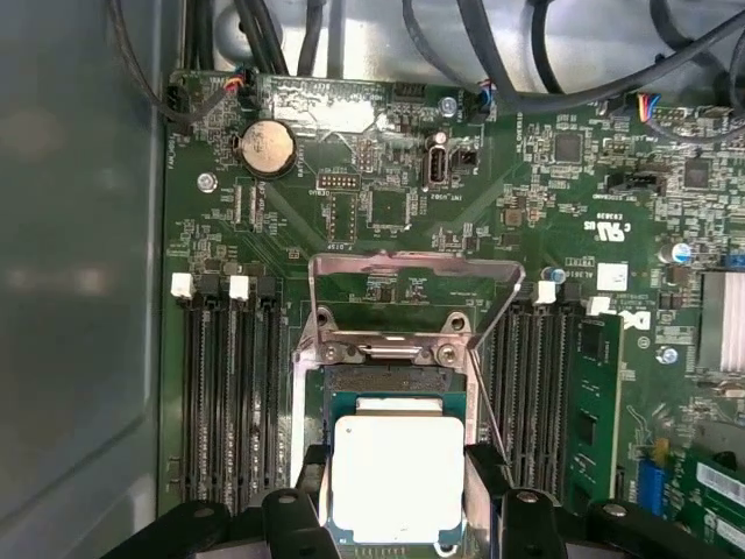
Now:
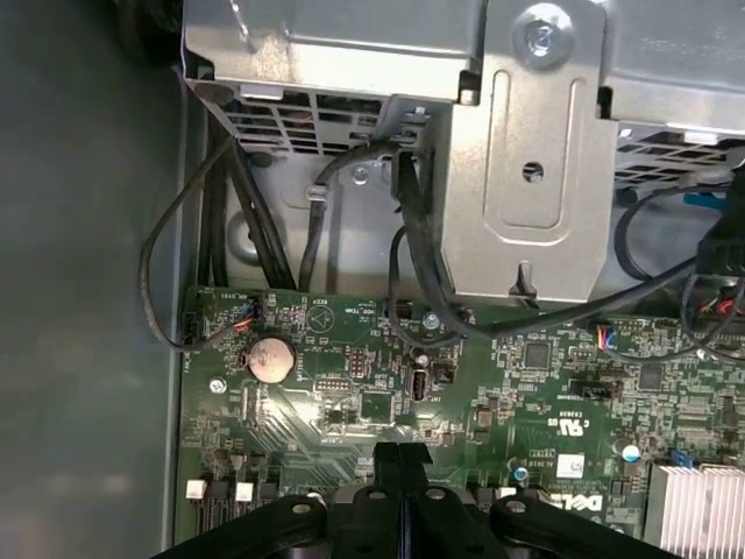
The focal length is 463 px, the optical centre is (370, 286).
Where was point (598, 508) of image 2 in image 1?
[646, 326]
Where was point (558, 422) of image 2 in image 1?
[595, 225]
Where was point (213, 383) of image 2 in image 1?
[202, 180]
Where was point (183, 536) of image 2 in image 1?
[170, 361]
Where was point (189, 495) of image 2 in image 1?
[174, 292]
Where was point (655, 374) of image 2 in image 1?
[702, 170]
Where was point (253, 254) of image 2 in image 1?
[245, 51]
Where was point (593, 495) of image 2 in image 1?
[639, 311]
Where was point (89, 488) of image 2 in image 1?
[41, 173]
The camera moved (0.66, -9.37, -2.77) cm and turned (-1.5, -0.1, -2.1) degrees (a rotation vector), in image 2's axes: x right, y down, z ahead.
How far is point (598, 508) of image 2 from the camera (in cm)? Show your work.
Match in image 1: (646, 326)
Lens distortion: small
Without the rotation = (646, 326) rotated by (1.5, 0.1, 2.1) degrees = (645, 324)
Parallax in y = 324 - 508 = -184 px
Pixels from centre = 324 - 286 = 38 px
Depth = (focal length * move down - pixels from centre * move ahead) / parallax = (463 * (-9.37) - 38 * (-2.77)) / (-184) = (-4338.31 - (-105.26)) / (-184) = -4233.05 / (-184) = 23.0 cm
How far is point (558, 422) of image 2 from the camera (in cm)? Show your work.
Match in image 1: (595, 225)
Lens distortion: small
Without the rotation = (595, 225) rotated by (1.5, 0.1, 2.1) degrees = (599, 221)
Parallax in y = 221 - 422 = -201 px
Pixels from centre = 221 - 286 = -65 px
Depth = (focal length * move down - pixels from centre * move ahead) / parallax = (463 * (-9.37) - (-65) * (-2.77)) / (-201) = (-4338.31 - 180.05) / (-201) = -4518.36 / (-201) = 22.5 cm
